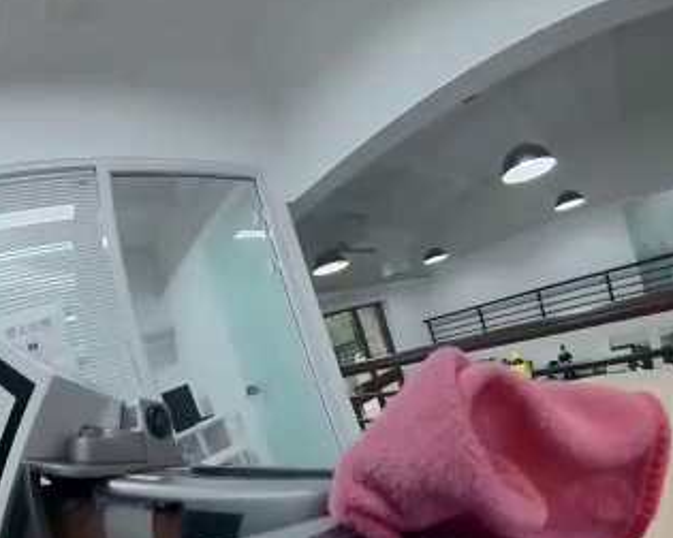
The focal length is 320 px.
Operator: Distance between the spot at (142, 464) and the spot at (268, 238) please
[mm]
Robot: 2115mm
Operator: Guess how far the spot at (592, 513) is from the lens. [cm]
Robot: 5.8cm
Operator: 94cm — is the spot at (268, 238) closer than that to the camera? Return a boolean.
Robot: false
